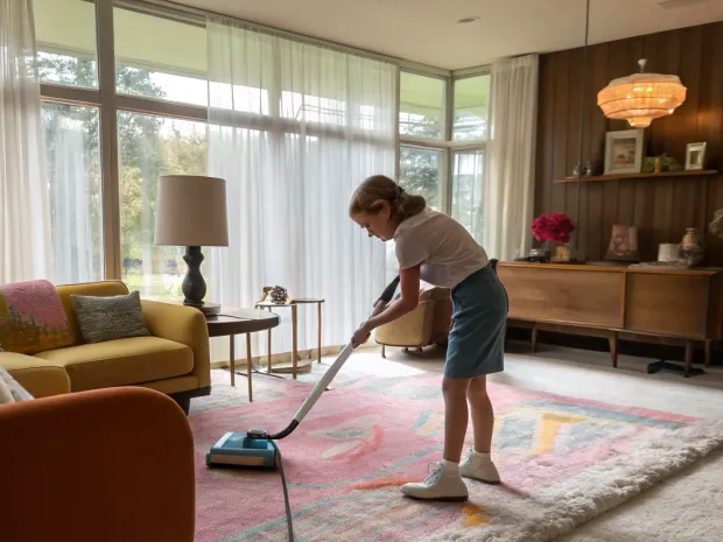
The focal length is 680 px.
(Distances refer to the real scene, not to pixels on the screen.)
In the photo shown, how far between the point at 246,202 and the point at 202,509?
2836 millimetres

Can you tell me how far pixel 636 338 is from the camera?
5.06 metres

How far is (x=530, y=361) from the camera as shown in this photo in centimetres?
523

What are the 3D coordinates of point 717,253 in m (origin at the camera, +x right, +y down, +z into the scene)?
(2.59, -0.12, 5.07)

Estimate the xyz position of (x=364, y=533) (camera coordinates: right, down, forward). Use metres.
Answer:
(0.01, 0.84, 2.15)

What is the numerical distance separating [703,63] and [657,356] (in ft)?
7.22

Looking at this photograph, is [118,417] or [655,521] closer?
[118,417]

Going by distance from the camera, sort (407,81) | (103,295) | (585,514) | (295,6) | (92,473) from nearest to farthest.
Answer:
(92,473) < (585,514) < (103,295) < (295,6) < (407,81)

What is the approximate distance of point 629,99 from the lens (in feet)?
14.4

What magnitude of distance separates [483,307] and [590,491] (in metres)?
0.78

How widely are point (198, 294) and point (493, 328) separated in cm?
195

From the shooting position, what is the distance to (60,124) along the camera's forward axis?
4042 mm

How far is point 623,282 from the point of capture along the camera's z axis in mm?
4868

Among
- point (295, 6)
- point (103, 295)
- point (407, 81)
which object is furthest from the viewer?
point (407, 81)

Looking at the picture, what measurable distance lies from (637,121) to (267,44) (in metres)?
2.61

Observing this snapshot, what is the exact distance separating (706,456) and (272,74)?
370 centimetres

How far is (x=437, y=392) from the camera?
4078 millimetres

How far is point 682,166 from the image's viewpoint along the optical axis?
5.19m

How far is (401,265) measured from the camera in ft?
7.88

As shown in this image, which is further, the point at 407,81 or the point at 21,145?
the point at 407,81

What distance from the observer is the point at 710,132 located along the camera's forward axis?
5.10 m

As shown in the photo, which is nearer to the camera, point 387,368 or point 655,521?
point 655,521

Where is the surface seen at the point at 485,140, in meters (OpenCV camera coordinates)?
(1.14, -1.21, 6.36)
